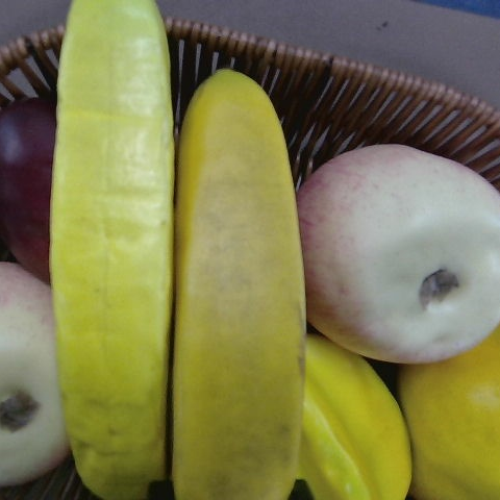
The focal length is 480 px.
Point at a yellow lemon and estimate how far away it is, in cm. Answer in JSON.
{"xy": [458, 400], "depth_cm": 17.5}
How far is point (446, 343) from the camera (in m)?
0.161
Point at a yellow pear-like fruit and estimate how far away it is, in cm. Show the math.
Pixel: (239, 354)
Endpoints: (176, 284), (303, 286)
Apparent size = sqrt((303 - 176)^2 + (286 - 284)^2) = 127 px
True size: about 3.0 cm
Distance = focal length * true size / apparent size = 480 * 3.0 / 127 = 11.3 cm
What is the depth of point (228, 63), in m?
0.178
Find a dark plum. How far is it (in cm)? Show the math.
Pixel: (17, 146)
Endpoints: (11, 253), (18, 100)
Apparent size = sqrt((18 - 11)^2 + (253 - 100)^2) = 153 px
True size: about 5.5 cm
Distance = focal length * true size / apparent size = 480 * 5.5 / 153 = 17.3 cm
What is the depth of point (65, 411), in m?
0.127
